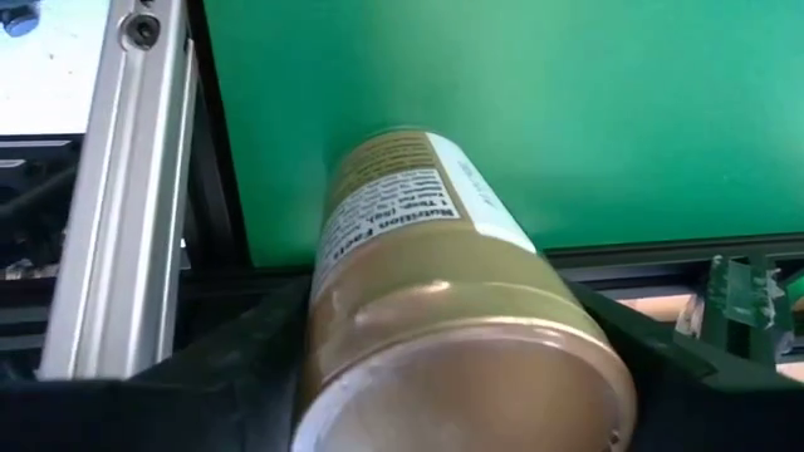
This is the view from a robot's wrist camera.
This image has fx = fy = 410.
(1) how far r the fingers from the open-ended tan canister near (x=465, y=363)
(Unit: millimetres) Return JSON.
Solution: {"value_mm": 47}
